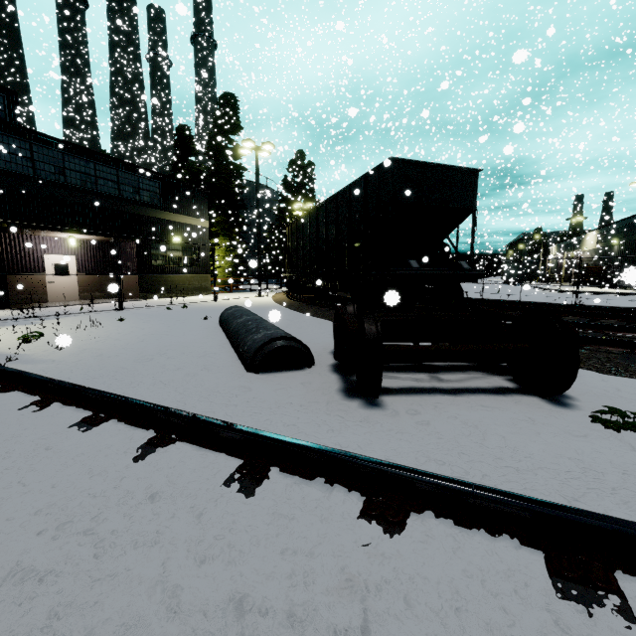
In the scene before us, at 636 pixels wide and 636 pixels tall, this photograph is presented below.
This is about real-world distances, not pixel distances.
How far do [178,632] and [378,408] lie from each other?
247 cm

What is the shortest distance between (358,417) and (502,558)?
1755mm

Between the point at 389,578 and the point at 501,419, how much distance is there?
2305 mm

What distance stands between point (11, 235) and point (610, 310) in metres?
24.9

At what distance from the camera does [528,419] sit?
10.1ft

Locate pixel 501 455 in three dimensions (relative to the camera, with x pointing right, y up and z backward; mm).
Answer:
(1387, -1041, -2406)

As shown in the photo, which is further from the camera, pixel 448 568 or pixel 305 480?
pixel 305 480

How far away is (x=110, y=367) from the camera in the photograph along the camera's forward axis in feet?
16.0

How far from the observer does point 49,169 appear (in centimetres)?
1476

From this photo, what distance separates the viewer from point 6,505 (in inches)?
69.8

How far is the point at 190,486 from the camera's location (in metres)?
1.91

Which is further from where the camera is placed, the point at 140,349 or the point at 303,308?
the point at 303,308

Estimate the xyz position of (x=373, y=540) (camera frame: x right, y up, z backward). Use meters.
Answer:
(0.27, -1.07, -1.53)

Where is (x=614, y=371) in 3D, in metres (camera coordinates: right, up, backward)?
(4.31, -0.77, -4.62)

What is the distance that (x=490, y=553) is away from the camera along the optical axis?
145 cm

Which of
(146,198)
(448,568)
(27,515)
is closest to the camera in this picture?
(448,568)

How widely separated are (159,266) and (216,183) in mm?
18133

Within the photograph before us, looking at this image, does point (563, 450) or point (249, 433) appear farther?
point (563, 450)

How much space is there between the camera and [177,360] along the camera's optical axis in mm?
5293

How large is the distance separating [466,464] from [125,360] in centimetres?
525

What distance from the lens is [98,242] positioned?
61.3 ft

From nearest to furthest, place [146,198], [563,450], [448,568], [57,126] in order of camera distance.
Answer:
[448,568]
[563,450]
[57,126]
[146,198]

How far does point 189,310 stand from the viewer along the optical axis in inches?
520
